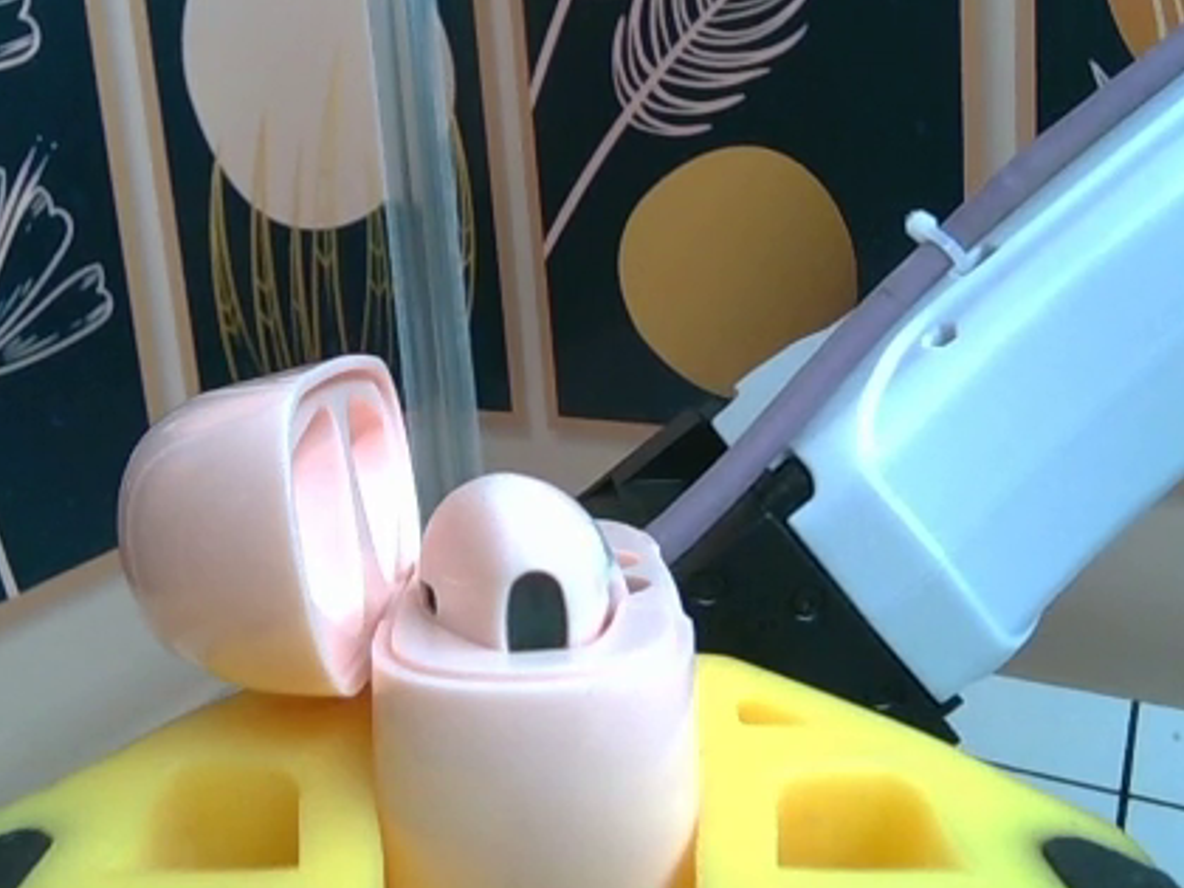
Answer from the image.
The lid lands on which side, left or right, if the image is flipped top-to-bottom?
left

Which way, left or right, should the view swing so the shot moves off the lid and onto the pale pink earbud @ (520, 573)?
right

